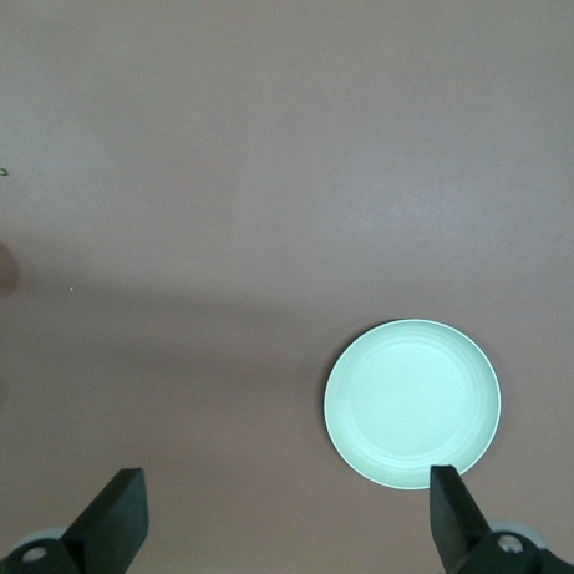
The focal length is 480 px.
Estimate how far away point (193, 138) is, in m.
0.609
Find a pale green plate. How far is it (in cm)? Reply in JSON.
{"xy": [412, 391], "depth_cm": 62.8}
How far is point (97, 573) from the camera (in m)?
0.117
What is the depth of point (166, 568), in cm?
67.3
